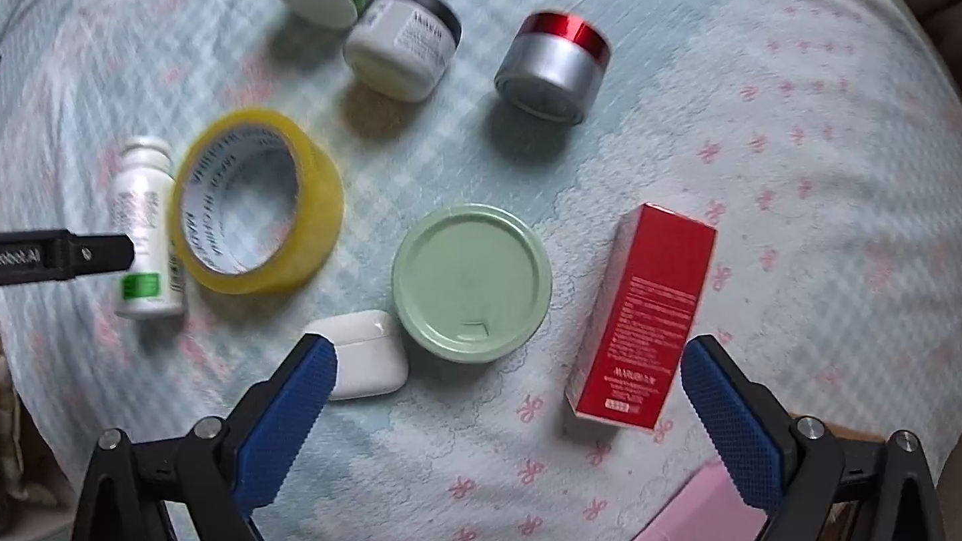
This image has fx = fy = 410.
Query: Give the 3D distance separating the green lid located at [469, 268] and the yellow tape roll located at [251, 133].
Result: approximately 14 cm
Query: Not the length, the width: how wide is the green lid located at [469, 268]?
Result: approximately 7 cm
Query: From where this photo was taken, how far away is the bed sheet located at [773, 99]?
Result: approximately 23 cm
